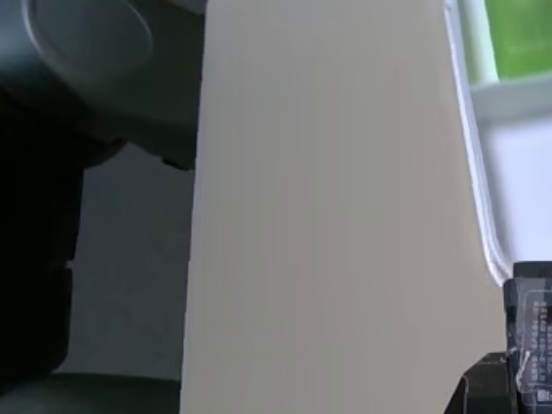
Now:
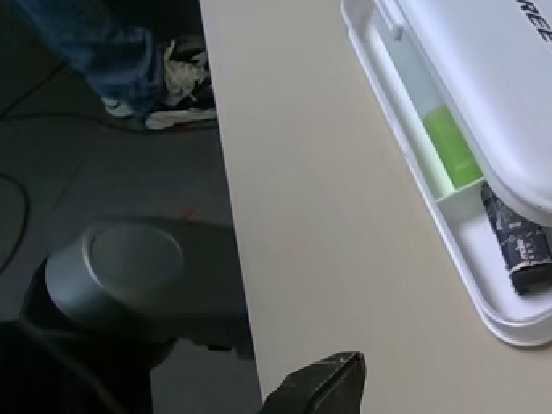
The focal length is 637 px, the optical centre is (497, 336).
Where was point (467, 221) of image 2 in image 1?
[503, 124]
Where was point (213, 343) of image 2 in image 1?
[168, 158]
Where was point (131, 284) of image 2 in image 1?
[78, 61]
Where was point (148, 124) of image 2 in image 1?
out of view
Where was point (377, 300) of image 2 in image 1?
[363, 191]
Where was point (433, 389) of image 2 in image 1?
[403, 326]
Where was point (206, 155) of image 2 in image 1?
out of view
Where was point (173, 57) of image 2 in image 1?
out of view
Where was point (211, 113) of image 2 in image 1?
out of view
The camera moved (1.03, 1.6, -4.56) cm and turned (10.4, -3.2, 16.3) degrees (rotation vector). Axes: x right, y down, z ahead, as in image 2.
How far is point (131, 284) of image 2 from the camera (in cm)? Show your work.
In image 1: (78, 61)
Lens distortion: small
With the camera's turn undone = (78, 61) rotated by (-10.4, 3.2, -16.3) degrees = (103, 306)
Disparity in x = 103 − 131 = -28 px
Pixels from centre = 103 − 497 = -394 px
Depth = (focal length × move right − pixels from centre × move ahead) / disparity = (637 × 1.03 − (-394) × (-4.56)) / (-28) = (656.11 − 1796.64) / (-28) = -1140.53 / (-28) = 40.7 cm
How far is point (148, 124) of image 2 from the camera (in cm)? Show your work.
In image 1: out of view, so can't triangulate
Depth ≈ 138.2 cm
